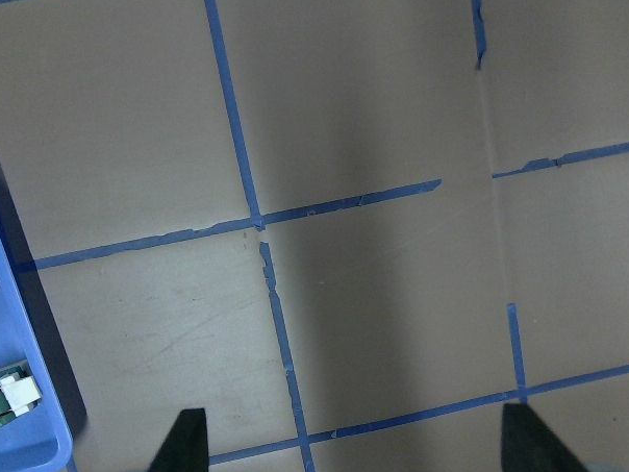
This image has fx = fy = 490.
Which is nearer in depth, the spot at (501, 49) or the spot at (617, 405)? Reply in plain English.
The nearer to the camera, of the spot at (501, 49) and the spot at (617, 405), is the spot at (501, 49).

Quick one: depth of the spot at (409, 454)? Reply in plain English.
Measured from the camera, the spot at (409, 454) is 21 inches away.

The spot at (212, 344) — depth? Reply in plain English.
The distance between the lens and the spot at (212, 344) is 20 inches.

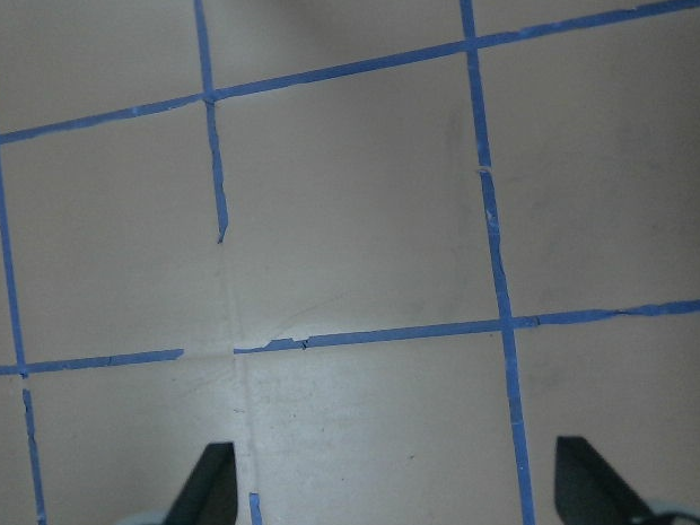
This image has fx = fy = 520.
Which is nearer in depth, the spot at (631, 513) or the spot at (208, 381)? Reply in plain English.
The nearer to the camera, of the spot at (631, 513) and the spot at (208, 381), is the spot at (631, 513).

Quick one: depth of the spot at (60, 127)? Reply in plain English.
Measured from the camera, the spot at (60, 127) is 21 inches away.

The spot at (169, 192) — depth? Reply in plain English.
The distance between the lens and the spot at (169, 192) is 20 inches.

